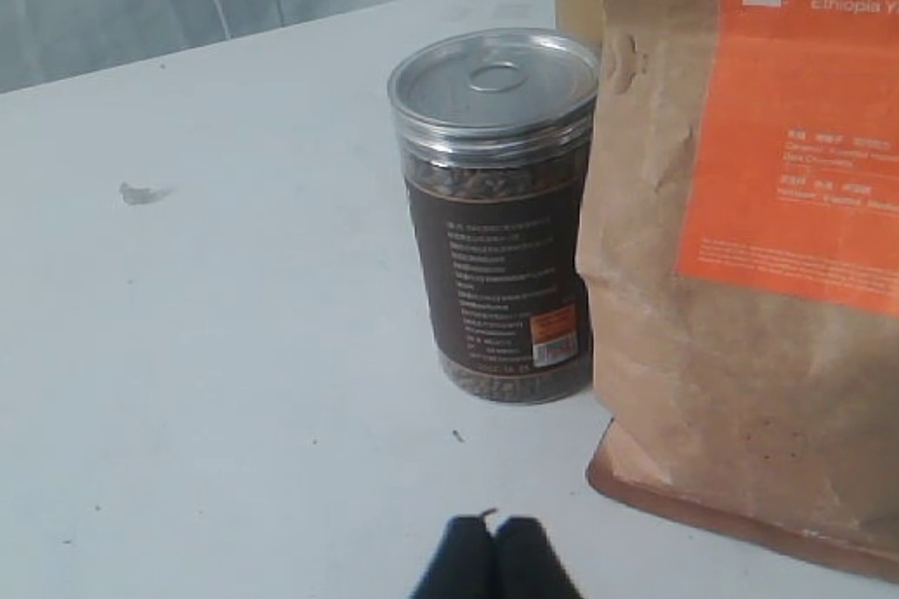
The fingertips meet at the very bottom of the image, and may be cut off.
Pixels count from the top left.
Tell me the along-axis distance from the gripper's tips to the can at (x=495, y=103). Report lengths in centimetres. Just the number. 18.3
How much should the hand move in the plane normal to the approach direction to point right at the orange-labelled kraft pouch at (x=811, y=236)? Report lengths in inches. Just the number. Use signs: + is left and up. [-3.1, 0.9]
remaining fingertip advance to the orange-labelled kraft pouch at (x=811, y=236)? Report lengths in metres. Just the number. 0.108
